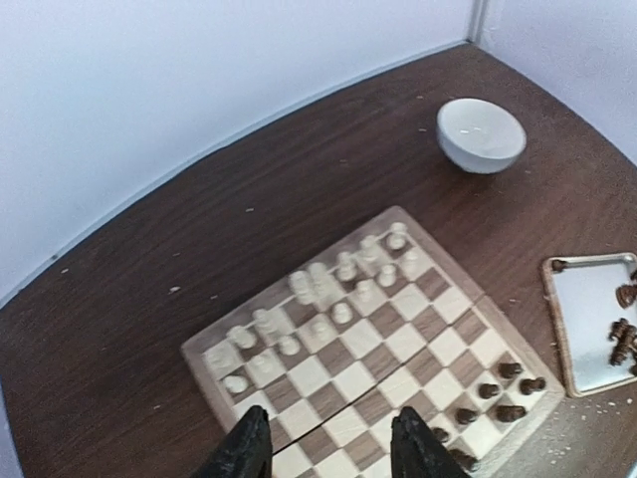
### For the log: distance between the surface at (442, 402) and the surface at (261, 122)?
0.470 meters.

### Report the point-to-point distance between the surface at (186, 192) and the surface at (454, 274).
0.371 meters.

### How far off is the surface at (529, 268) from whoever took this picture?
0.356 meters.

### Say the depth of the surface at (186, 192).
0.450 meters.

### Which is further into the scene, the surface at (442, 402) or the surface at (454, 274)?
The surface at (454, 274).

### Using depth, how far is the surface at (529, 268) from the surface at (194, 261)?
0.411 meters.

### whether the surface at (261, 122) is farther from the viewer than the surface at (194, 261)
Yes.

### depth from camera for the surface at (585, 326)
0.312 meters.

